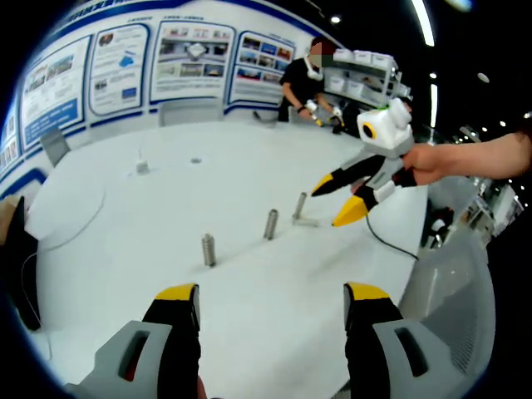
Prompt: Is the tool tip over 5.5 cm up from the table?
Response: Yes

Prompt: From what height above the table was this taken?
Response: It's 21.8 cm up.

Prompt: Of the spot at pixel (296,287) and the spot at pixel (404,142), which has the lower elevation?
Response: It's the spot at pixel (296,287).

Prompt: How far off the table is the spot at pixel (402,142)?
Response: Its height is 21.1 cm.

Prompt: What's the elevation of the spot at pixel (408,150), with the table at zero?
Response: It's 20.4 cm up.

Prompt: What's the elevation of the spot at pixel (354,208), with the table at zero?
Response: Its height is 11.5 cm.

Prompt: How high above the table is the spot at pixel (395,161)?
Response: It's 18.3 cm up.

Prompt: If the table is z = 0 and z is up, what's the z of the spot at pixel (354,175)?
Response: It's 12.5 cm up.

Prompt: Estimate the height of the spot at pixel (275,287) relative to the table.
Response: Its height is 0.0 cm.

